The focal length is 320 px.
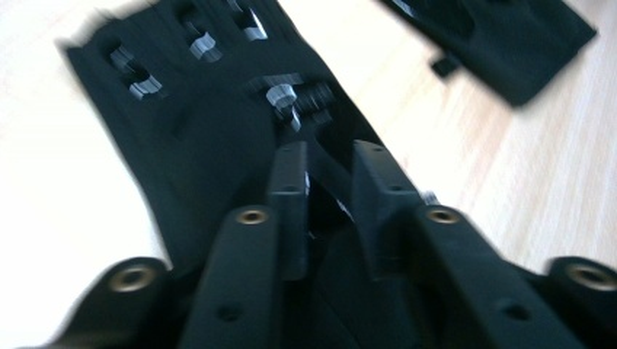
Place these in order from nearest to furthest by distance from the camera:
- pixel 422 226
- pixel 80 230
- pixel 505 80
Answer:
pixel 422 226 < pixel 80 230 < pixel 505 80

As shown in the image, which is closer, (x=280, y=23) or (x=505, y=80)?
(x=280, y=23)

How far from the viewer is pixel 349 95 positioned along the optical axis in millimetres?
155

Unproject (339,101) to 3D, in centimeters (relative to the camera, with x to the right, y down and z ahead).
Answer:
(1.5, -3.3, 14.1)

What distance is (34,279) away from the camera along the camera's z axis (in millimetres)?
103

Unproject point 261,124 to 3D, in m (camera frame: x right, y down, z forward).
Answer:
(-0.018, -0.020, 0.126)

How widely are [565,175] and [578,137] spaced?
0.03 meters

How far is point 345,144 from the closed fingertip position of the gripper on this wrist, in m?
0.03

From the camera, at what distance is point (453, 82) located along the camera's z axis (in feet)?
0.57

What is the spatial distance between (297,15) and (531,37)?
0.14 metres

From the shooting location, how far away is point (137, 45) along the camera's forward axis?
0.418 ft

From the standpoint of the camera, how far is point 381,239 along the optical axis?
84mm

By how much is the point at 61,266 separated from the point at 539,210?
200mm

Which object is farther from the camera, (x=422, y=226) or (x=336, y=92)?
(x=336, y=92)

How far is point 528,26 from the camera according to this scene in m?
0.19

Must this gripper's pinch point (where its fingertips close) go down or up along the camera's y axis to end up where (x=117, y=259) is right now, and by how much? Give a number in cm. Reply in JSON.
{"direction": "down", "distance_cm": 2.4}

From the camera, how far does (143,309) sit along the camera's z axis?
0.05 metres

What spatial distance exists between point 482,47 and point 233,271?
18.9cm

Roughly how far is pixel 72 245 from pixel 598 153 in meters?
0.25

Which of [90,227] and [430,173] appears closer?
[90,227]

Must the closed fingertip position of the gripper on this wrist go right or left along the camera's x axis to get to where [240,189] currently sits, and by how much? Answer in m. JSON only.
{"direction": "left", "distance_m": 0.034}

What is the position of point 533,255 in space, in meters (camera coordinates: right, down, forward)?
(0.101, 0.036, 0.140)

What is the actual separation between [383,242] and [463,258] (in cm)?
2.6

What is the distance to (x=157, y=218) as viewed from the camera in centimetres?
10.2

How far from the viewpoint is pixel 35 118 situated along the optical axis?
0.12 m

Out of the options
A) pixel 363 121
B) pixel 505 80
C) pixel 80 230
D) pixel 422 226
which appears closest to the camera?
pixel 422 226

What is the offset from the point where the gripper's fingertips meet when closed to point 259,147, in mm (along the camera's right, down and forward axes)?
(-29, -17, 9)
